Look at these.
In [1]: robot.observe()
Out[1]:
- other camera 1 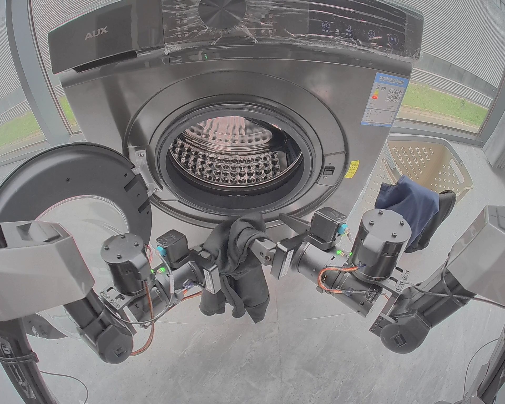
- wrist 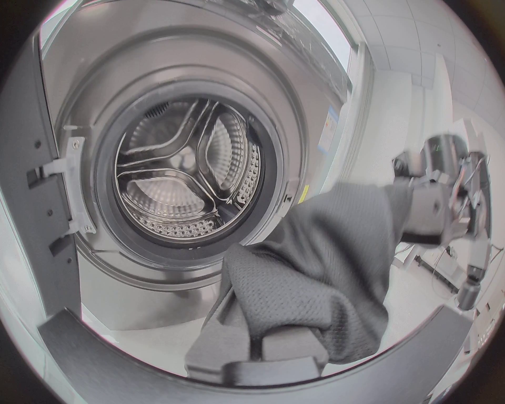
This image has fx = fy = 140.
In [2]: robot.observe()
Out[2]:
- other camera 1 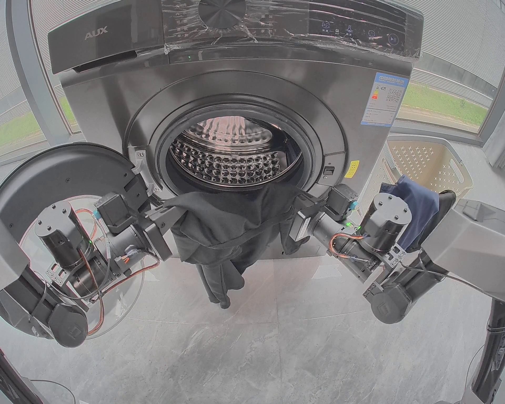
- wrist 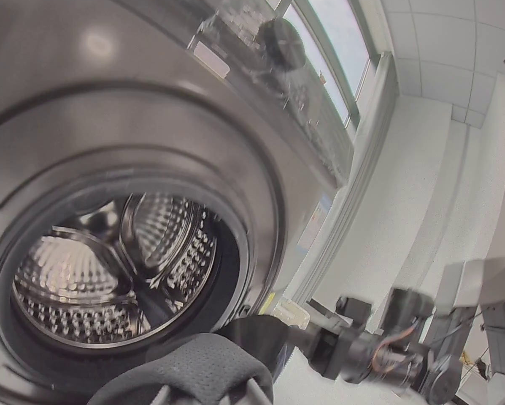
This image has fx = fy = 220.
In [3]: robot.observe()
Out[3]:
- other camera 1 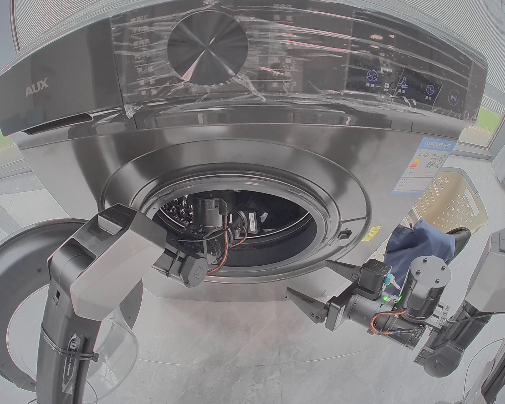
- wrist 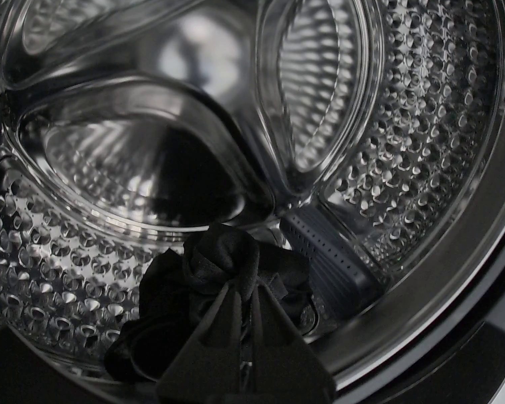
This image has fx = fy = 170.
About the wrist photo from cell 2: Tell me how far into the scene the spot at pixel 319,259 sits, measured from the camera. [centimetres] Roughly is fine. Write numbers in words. one hundred ninety-eight centimetres
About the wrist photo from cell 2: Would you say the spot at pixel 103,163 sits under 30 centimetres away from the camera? yes
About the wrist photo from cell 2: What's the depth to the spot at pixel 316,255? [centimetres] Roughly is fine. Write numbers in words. one hundred ninety-one centimetres
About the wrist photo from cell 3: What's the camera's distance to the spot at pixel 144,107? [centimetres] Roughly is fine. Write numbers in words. thirteen centimetres
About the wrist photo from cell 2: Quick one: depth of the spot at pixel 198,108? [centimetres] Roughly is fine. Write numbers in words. eighteen centimetres
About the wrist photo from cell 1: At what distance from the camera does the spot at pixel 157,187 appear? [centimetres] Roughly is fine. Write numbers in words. forty centimetres
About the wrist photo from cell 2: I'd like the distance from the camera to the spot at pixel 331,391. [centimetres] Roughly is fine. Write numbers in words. ninety-two centimetres
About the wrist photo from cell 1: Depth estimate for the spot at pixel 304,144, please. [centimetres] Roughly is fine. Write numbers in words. twenty-six centimetres
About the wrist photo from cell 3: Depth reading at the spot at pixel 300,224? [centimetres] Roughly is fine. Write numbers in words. twenty-four centimetres
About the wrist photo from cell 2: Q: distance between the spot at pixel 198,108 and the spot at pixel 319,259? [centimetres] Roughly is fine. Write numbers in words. two hundred centimetres
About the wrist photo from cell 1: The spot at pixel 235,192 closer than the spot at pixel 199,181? no
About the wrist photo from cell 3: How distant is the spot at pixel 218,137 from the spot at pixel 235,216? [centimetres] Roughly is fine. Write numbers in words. thirteen centimetres
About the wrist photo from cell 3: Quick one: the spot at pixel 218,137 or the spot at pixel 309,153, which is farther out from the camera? the spot at pixel 309,153
